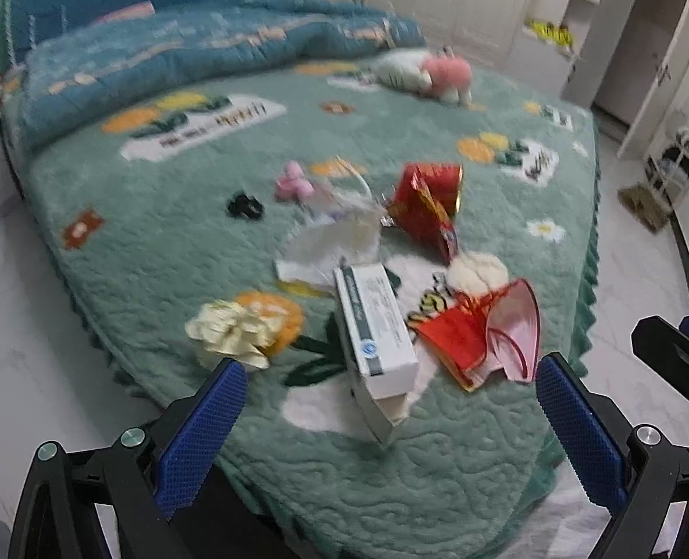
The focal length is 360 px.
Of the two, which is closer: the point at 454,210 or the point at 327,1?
the point at 454,210

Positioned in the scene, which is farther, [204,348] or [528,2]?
[528,2]

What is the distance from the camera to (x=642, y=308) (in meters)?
1.164

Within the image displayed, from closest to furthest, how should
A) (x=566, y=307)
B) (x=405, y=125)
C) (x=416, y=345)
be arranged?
(x=416, y=345)
(x=566, y=307)
(x=405, y=125)

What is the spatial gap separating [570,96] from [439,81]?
3.238 meters

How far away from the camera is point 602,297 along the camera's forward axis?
117.6 cm

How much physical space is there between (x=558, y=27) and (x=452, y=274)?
100.35 inches

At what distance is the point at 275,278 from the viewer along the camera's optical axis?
0.377 metres

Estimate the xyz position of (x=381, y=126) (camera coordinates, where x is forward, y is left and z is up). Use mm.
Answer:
(680, -70, 310)

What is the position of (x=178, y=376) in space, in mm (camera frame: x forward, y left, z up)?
(306, 160, -92)

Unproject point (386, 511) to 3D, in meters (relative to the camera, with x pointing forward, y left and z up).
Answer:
(0.232, -0.026, -0.178)

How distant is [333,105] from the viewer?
74.1 centimetres

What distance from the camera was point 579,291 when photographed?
1.303 feet

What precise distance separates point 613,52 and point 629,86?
126.8 centimetres

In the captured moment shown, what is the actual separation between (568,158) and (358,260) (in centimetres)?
70.6

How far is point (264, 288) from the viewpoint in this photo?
367 mm

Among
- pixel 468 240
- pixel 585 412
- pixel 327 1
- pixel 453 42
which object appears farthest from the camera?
pixel 453 42

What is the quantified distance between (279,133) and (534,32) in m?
2.167

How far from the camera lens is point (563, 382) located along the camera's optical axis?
8.8 centimetres

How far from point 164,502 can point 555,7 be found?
2849 millimetres

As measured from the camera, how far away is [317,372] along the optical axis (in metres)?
0.312

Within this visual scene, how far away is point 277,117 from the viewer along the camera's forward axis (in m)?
0.659

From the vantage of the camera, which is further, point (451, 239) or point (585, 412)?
point (451, 239)
